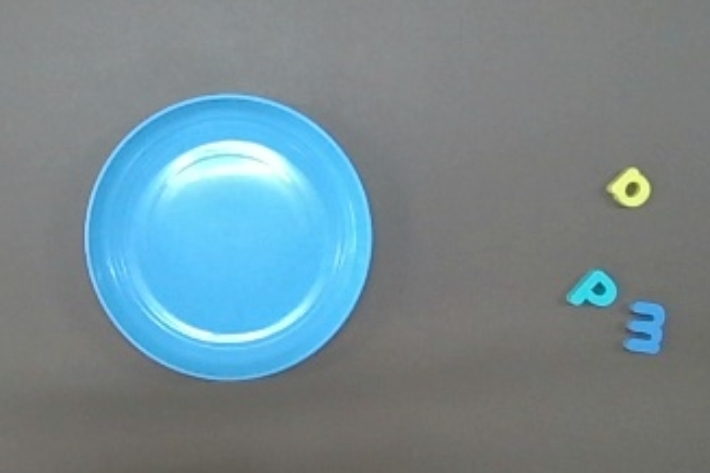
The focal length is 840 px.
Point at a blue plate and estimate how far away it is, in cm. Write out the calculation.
Position in the image: (229, 218)
Edges: (85, 237), (372, 237)
Apparent size = 372 - 85 = 287 px
Actual size ≈ 19.7 cm
Depth = focal length · actual size / apparent size = 840 · 19.7 / 287 = 57.7 cm
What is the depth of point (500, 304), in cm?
60.8
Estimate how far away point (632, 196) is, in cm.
60.0
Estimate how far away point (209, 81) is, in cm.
59.7
